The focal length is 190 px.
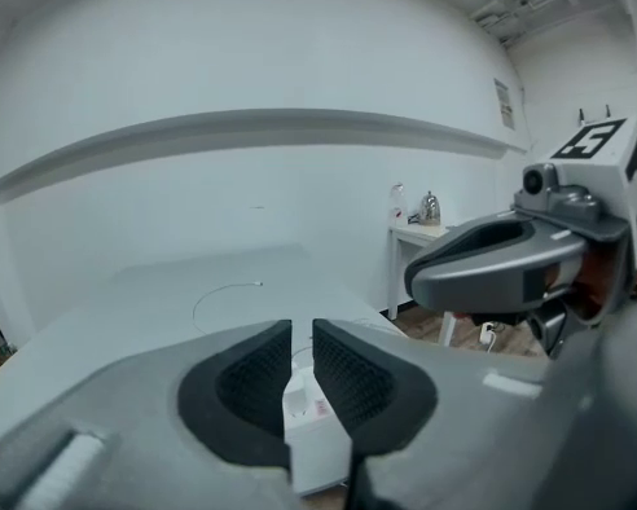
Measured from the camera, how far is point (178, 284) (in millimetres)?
665

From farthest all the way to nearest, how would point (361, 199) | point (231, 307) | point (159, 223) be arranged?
point (361, 199) > point (159, 223) > point (231, 307)

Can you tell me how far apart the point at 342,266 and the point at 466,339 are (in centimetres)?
117.1

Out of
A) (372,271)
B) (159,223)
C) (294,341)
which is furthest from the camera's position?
(372,271)

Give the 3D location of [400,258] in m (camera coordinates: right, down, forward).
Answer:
(0.591, 0.031, 1.371)

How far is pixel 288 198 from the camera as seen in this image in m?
1.089

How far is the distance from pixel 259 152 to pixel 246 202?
29.9cm

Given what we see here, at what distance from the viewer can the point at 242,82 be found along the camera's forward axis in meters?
0.702

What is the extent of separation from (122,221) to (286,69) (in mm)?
1290

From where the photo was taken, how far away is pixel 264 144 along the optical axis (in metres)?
0.965

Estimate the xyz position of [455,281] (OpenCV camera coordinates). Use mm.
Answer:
(73, 16, 96)

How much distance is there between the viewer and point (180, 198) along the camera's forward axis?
2.994 ft

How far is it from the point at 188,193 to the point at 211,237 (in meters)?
0.285

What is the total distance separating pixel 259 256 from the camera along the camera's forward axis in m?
0.948

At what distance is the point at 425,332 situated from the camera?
146.4cm

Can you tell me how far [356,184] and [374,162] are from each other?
20.5 centimetres

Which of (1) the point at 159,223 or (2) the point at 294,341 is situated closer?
(2) the point at 294,341

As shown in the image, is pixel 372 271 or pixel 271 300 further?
pixel 372 271

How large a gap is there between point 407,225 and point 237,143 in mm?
1196

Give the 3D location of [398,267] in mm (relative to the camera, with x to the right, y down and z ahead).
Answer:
(588, 99, 1416)

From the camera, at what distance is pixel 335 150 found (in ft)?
3.566

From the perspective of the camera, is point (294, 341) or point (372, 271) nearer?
point (294, 341)

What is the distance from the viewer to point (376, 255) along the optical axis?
4.478 feet
